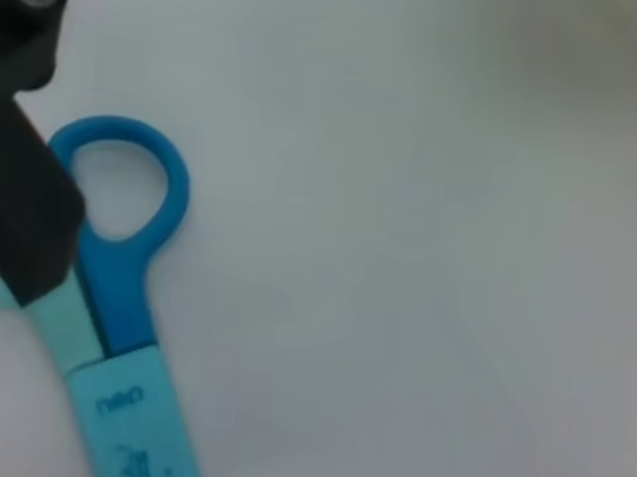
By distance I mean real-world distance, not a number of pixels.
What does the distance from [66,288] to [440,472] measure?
7.8 cm

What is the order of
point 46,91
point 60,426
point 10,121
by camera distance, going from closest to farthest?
point 10,121 < point 60,426 < point 46,91

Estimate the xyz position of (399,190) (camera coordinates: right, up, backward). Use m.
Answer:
(0.017, 0.010, -0.253)

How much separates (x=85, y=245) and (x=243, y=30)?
69 millimetres

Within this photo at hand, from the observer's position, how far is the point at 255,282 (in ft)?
0.790

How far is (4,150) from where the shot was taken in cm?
15.2

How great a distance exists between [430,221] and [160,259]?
0.056 m

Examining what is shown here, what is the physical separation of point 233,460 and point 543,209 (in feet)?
0.275

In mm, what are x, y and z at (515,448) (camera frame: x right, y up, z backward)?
(37, -39, -226)

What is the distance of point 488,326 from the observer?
0.782 ft

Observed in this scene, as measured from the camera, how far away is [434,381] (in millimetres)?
232

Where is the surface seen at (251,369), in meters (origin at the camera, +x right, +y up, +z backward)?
(-0.013, -0.025, -0.231)

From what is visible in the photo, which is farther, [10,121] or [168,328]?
[168,328]

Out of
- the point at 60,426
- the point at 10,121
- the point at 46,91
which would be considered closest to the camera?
the point at 10,121

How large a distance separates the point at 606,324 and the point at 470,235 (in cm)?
3.2

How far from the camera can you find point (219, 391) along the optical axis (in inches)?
9.01

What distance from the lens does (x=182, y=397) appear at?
0.748ft

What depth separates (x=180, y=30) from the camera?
0.272 metres

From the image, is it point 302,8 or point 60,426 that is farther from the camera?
point 302,8

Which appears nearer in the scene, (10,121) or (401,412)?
(10,121)

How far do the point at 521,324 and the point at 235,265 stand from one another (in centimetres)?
5.8

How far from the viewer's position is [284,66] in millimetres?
268

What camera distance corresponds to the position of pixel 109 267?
23.2 cm
